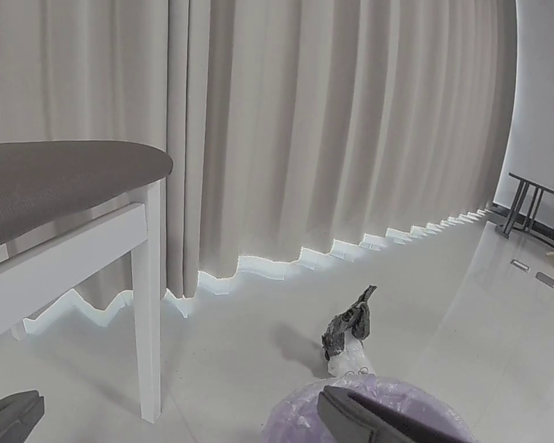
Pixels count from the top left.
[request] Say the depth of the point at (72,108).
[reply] 45.6 cm.
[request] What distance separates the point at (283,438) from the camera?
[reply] 23.3 cm.
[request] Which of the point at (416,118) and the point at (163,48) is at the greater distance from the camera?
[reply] The point at (416,118).
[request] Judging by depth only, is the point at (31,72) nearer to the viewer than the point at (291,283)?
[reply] Yes.
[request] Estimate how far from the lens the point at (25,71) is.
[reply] 39.1 cm.
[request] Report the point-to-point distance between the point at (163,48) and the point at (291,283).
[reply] 74.0 cm.
